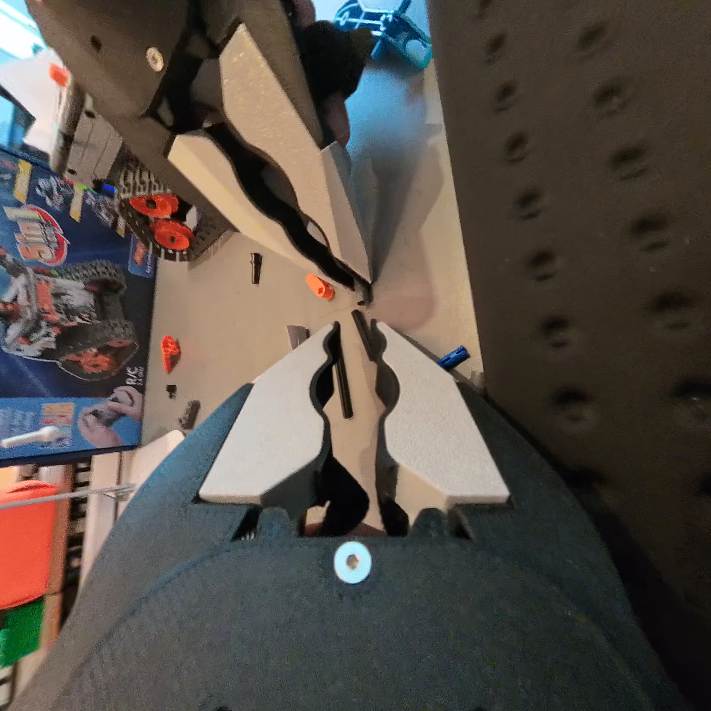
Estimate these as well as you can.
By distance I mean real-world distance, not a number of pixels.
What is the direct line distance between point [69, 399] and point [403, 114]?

41.7 centimeters

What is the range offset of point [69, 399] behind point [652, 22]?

24.4 centimeters

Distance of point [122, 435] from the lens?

36.3 centimeters

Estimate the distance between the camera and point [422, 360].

10.5 centimeters

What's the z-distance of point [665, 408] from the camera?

7.3 centimeters

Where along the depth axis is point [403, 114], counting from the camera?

16.2 centimeters

